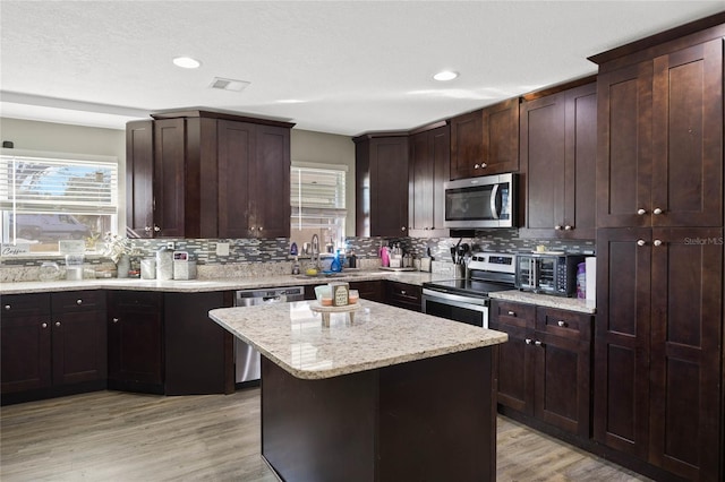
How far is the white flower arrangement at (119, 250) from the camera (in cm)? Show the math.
Edge pixels: (117, 233), (117, 263)
Actual size ≈ 28.4 cm
Apparent size = 263 - 233 = 30 px
Focal length ≈ 440 px
Distance = focal length · actual size / apparent size = 440 · 28.4 / 30 = 416.5 cm
